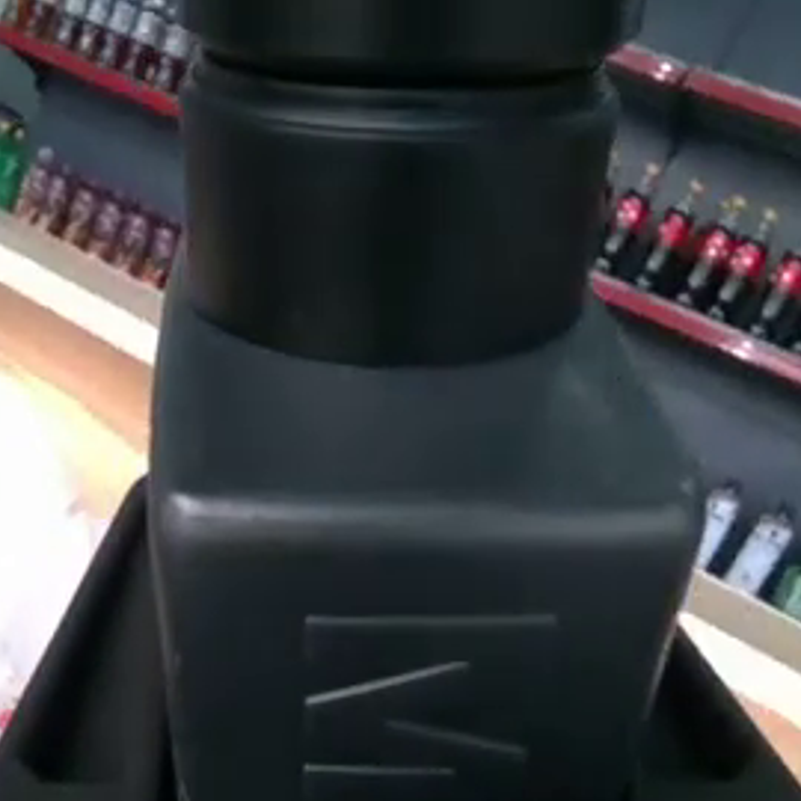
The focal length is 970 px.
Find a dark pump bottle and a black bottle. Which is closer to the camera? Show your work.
Dark pump bottle: pixel (399, 393), depth ≈ 6.7 cm
Black bottle: pixel (781, 307), depth ≈ 208.5 cm
Comparison: 6.7 < 208.5
Answer: dark pump bottle
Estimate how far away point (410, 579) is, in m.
0.061
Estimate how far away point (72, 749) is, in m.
0.084
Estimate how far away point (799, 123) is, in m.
2.011
